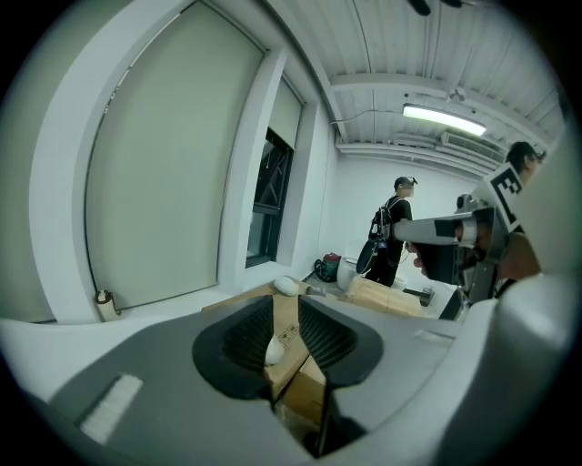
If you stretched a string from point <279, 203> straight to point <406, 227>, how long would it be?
roughly 159.7 cm
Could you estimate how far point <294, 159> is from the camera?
roughly 161.0 cm
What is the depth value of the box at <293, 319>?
roughly 64.3 cm
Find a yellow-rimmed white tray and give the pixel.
I don't see a yellow-rimmed white tray.
